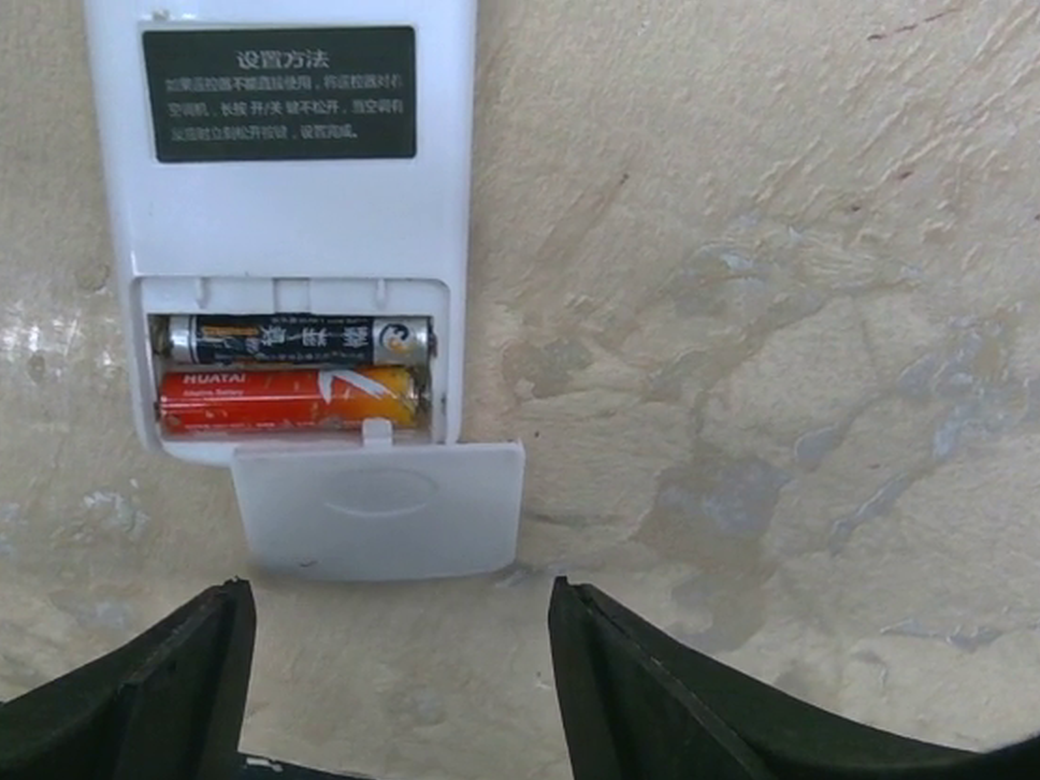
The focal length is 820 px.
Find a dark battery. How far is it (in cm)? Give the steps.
Position in the image: (236, 341)
Opposite edges: (155, 338), (430, 342)
Apparent size = sqrt((430 - 155)^2 + (342 - 338)^2) = 275 px
Actual size: about 4.4 cm
Depth = focal length * actual size / apparent size = 820 * 4.4 / 275 = 13.1 cm
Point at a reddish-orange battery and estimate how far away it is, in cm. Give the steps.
Position in the image: (214, 401)
Opposite edges: (159, 403), (425, 396)
Apparent size = sqrt((425 - 159)^2 + (403 - 396)^2) = 266 px
Actual size: about 4.4 cm
Depth = focal length * actual size / apparent size = 820 * 4.4 / 266 = 13.6 cm
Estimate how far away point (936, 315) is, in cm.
14.4
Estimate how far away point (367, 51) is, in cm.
11.0
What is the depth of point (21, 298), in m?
0.140
